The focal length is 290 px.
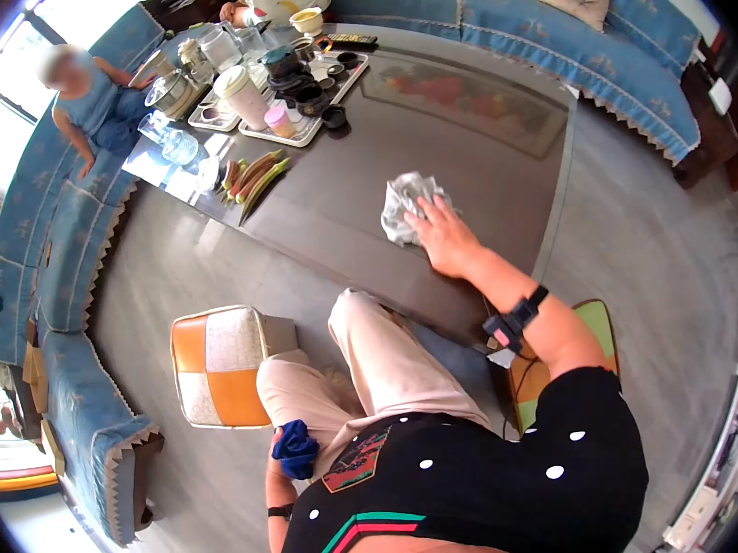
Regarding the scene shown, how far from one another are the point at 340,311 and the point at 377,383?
0.163 m

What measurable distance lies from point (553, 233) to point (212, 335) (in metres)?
0.870

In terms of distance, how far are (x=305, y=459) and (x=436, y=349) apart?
603 mm

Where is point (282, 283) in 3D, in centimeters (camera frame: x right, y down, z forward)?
(-33.9, 2.7, 108.0)

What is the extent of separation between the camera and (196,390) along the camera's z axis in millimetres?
671

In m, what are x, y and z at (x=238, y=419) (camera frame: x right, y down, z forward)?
(-0.365, 0.401, 0.664)

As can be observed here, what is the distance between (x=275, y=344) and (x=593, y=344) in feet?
2.714

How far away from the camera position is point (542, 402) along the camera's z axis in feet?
1.628

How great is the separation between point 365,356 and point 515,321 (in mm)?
283

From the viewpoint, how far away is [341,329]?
0.555 meters

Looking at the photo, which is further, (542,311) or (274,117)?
(274,117)

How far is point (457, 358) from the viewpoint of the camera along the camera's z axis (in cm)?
90.7

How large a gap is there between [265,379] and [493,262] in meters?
0.529

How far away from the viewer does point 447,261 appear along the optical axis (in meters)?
0.447

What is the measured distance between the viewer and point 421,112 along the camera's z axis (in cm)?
167.0

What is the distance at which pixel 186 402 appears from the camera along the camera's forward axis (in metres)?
0.685

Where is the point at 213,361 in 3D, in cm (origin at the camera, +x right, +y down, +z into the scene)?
(-42.4, 23.2, 66.6)

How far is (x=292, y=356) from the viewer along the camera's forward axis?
0.841m

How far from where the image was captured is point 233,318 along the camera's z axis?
0.698 metres
